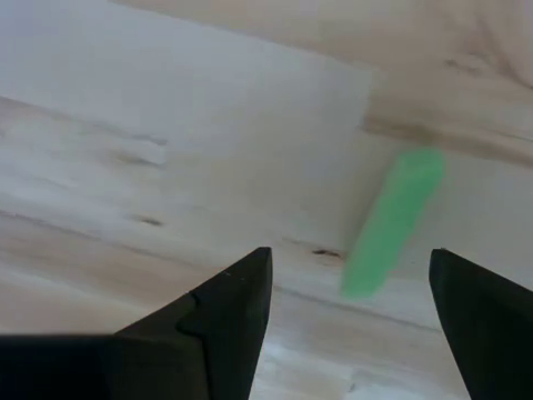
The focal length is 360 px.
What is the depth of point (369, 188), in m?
0.134
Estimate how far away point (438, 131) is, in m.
0.122
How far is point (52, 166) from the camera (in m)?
0.151
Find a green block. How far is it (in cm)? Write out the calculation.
Position in the image: (394, 220)
Edge pixels: (369, 211), (410, 234)
Apparent size = sqrt((410 - 369)**2 + (234 - 211)**2) = 47 px
True size ~ 1.8 cm
Depth = focal length * true size / apparent size = 360 * 1.8 / 47 = 13.8 cm
